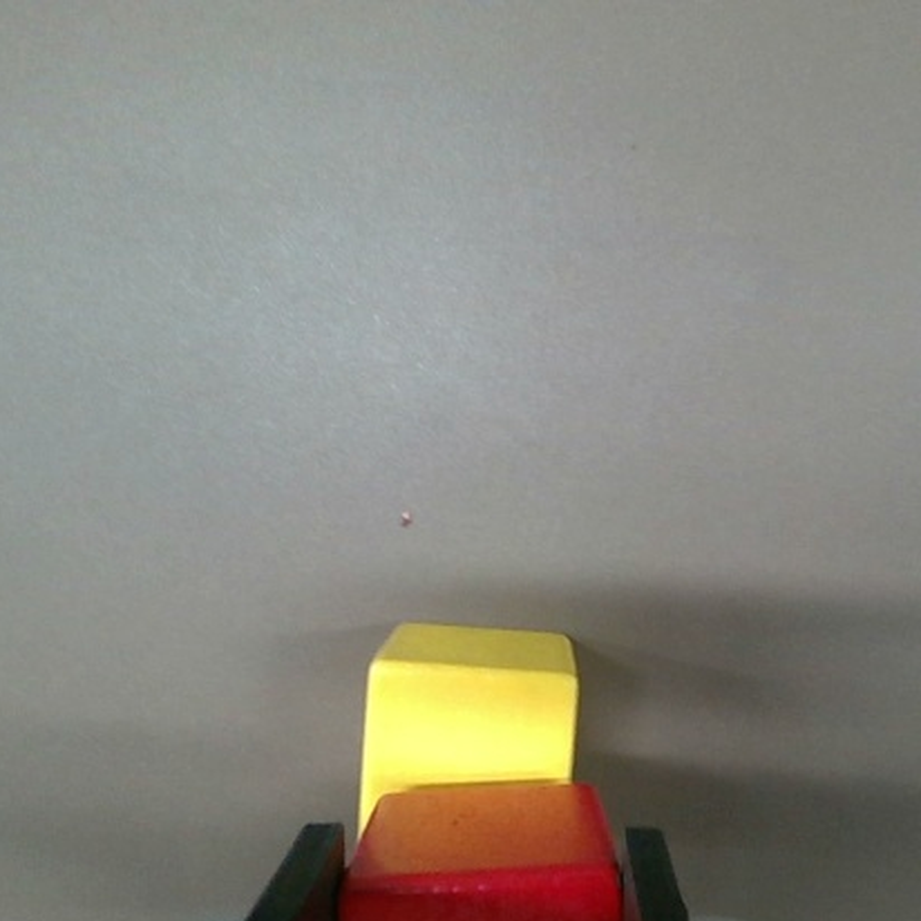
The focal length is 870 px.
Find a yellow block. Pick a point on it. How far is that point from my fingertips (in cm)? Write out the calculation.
Where the fingertips would meet: at (480, 873), depth ≈ 16.4 cm
Yellow block: at (470, 705), depth ≈ 20.6 cm
Ahead = object depth − fingertip depth = 20.6 − 16.4 = 4.2 cm
Right of the fingertips ≈ -0.5 cm
Down from the fingertips ≈ -2.4 cm
Straight-line distance = √(ahead² + right² + down²) = √(4.2² + (-0.5)² + (-2.4)²) = 4.9 cm
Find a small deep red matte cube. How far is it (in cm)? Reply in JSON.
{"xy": [479, 904], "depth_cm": 14.5}
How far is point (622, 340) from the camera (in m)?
0.24
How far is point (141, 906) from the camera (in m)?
0.26
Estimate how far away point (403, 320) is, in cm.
24.3
